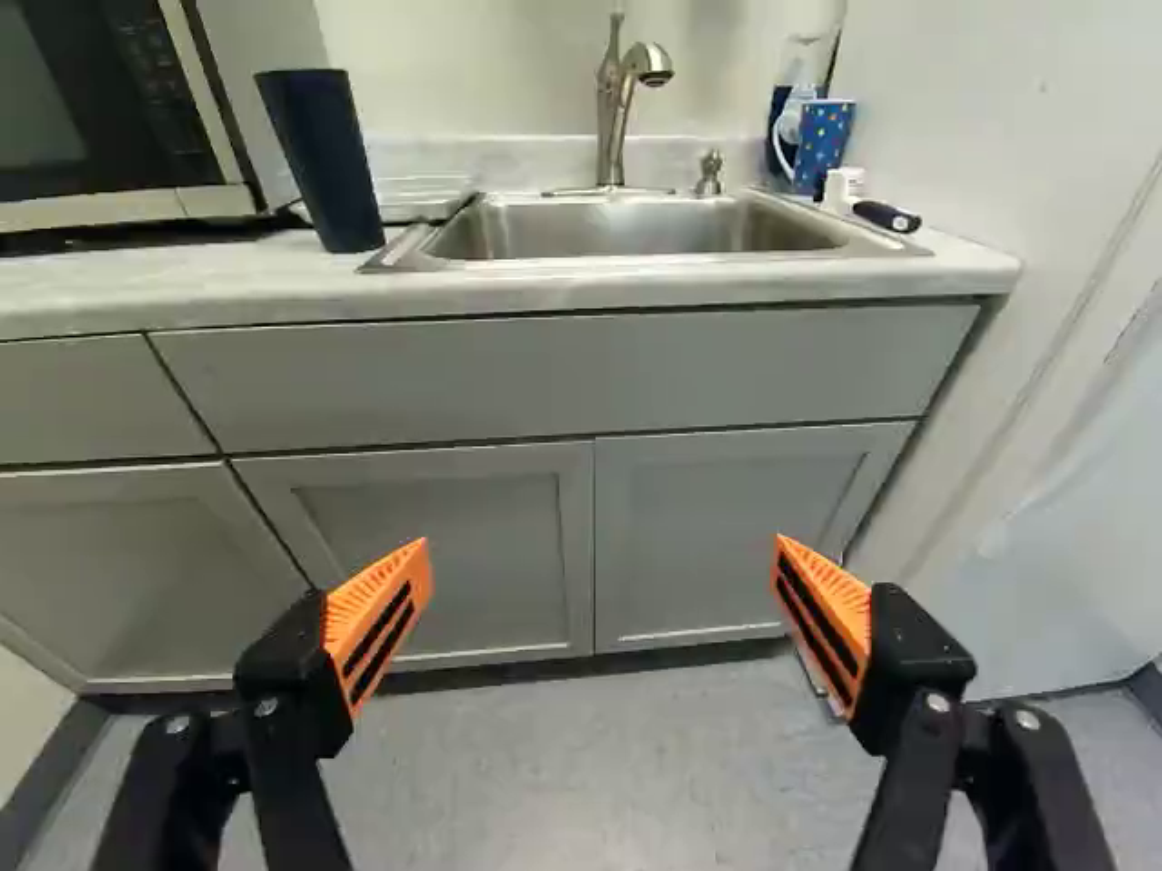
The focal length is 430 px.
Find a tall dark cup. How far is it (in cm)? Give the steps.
Location: (325, 160)
Edge pixels: (290, 168), (365, 149)
Apparent size = sqrt((365 - 290)**2 + (168 - 149)**2) = 77 px
True size ~ 8.1 cm
Distance from the camera = focal length * true size / apparent size = 430 * 8.1 / 77 = 45.2 cm
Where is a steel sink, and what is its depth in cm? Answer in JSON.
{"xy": [620, 225], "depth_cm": 83.4}
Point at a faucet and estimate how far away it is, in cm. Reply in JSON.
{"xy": [623, 100], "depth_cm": 70.6}
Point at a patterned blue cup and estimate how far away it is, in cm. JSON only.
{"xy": [821, 140], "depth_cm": 75.7}
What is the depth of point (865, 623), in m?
0.127
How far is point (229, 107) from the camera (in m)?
0.486
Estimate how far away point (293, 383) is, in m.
0.477
